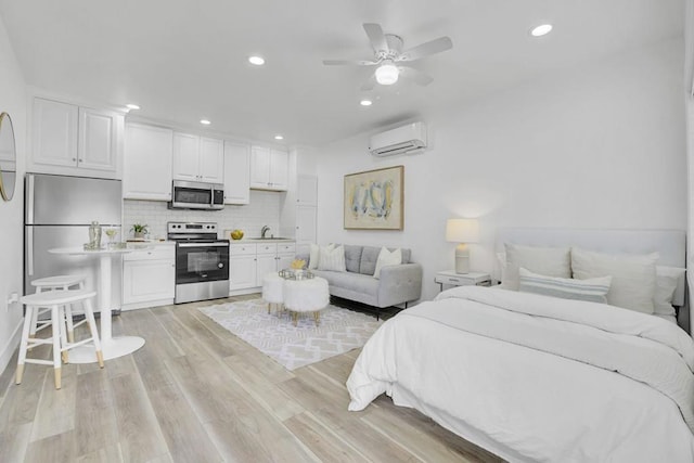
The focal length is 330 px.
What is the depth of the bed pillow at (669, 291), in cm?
231.6
